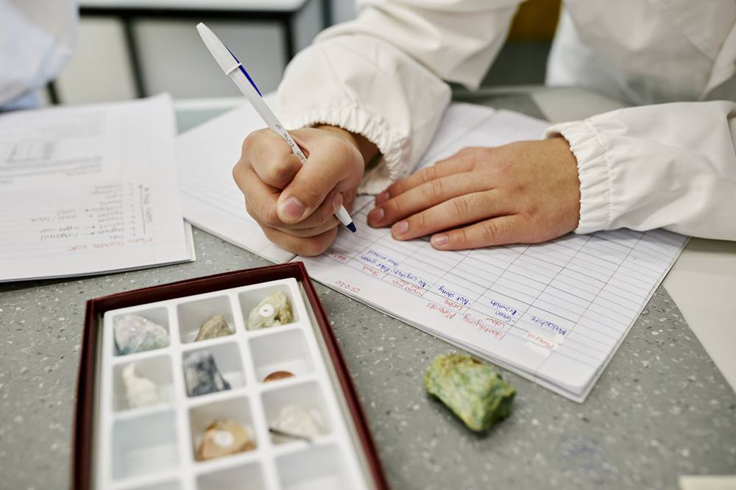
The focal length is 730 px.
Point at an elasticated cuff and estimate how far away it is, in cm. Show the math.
Position in the image: (370, 132)
Endpoints: (319, 109), (408, 172)
Apparent span = sqrt((408 - 319)^2 + (172 - 109)^2) = 109 px
True span: about 7.3 cm
Distance from the camera = focal length * true span / apparent span = 730 * 7.3 / 109 = 48.9 cm
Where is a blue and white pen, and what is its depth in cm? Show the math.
Position in the image: (257, 100)
Endpoints: (198, 23), (355, 231)
Apparent span = sqrt((355 - 198)^2 + (231 - 23)^2) = 261 px
True span: about 13.9 cm
Distance from the camera = focal length * true span / apparent span = 730 * 13.9 / 261 = 38.9 cm
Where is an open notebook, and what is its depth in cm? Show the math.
Position in the image: (461, 288)
Endpoints: (182, 174), (634, 317)
Apparent span = sqrt((634 - 182)^2 + (317 - 174)^2) = 474 px
True span: about 26.5 cm
Distance from the camera = focal length * true span / apparent span = 730 * 26.5 / 474 = 40.8 cm
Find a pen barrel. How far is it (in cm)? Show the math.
Position in the image: (266, 112)
Endpoints: (232, 71), (305, 161)
Apparent span = sqrt((305 - 232)^2 + (161 - 71)^2) = 116 px
True span: about 6.3 cm
Distance from the camera = focal length * true span / apparent span = 730 * 6.3 / 116 = 39.6 cm
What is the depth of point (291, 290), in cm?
36.5
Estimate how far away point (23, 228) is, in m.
0.436
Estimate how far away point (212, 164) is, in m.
0.510
